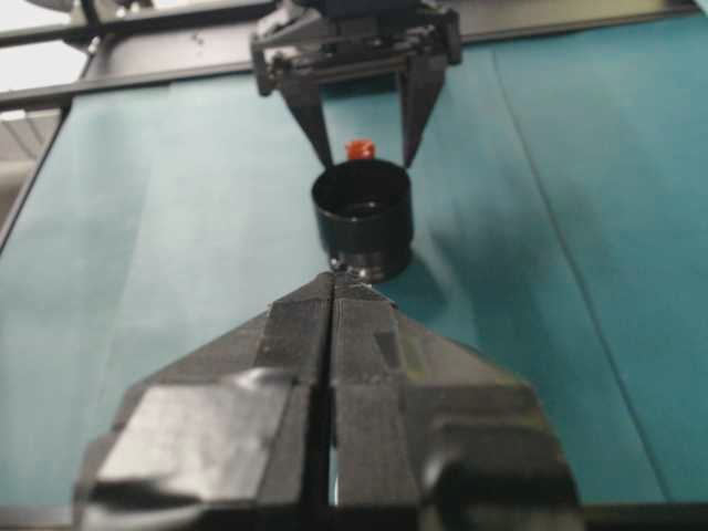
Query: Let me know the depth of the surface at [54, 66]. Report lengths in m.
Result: 0.886 m.
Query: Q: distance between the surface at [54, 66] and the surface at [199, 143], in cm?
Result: They're about 33.6 cm apart.
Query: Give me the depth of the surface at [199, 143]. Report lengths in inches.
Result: Roughly 27.3 in from the viewpoint.
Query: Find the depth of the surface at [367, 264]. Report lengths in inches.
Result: 19.8 in or so.
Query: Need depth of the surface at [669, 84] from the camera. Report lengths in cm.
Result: Roughly 68.2 cm.
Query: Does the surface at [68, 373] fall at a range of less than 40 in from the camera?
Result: Yes
